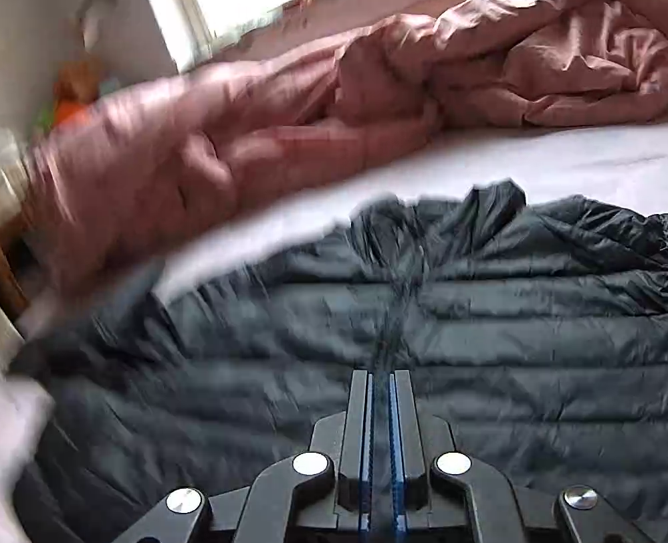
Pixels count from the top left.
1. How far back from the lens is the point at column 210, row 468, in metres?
0.183 metres
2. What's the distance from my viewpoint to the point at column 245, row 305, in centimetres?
37.4 centimetres
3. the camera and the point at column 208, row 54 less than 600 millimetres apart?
no
